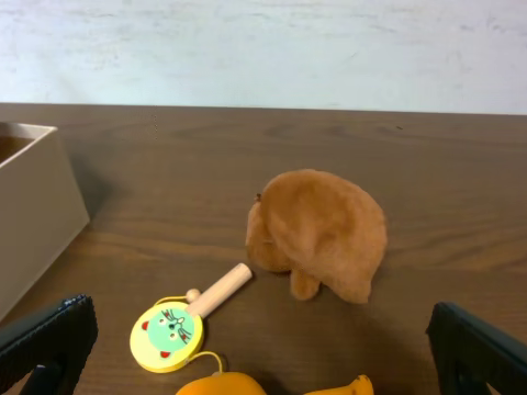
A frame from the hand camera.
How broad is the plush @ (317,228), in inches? Approx. 4.2 inches
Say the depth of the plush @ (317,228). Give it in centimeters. Approx. 24.5 centimeters
